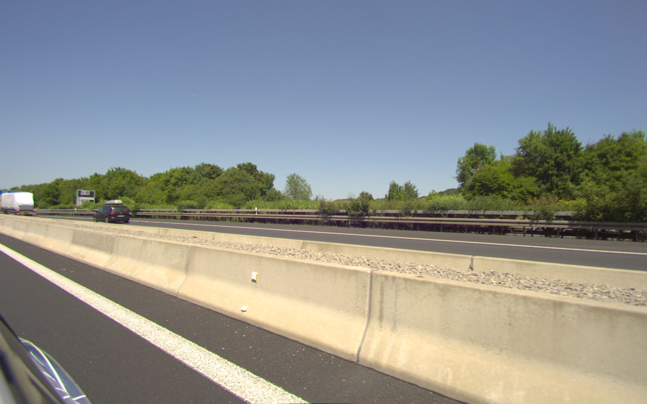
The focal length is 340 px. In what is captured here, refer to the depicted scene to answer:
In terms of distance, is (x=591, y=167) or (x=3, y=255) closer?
(x=3, y=255)

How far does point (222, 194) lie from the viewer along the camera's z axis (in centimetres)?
7477

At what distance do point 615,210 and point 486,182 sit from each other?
26.2 meters

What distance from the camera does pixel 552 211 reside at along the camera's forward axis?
49.1ft

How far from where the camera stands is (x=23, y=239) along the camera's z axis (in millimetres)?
14039

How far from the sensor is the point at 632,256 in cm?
949

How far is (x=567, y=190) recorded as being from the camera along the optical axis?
34639mm

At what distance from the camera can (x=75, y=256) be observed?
9.04m

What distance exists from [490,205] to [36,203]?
227 ft

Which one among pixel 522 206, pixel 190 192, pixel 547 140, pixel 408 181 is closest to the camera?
pixel 522 206

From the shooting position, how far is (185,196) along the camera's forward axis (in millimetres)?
79229

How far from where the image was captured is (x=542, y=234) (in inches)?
639

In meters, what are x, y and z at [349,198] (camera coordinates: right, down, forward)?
(2.05, -0.14, 22.27)

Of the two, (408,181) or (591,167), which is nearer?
(591,167)

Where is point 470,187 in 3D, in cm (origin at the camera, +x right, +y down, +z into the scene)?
(1863, -157, 4123)

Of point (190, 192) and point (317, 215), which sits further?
point (190, 192)

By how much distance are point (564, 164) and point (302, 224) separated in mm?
28827

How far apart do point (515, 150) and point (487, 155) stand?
9.05 meters

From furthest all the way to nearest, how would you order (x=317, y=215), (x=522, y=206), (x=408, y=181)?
(x=408, y=181), (x=317, y=215), (x=522, y=206)

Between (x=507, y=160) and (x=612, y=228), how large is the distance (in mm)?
34205

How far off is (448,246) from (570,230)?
8302mm

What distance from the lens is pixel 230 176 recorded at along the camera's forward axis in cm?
7854

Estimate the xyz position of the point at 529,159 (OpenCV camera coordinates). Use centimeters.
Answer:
(2384, -460, 3803)
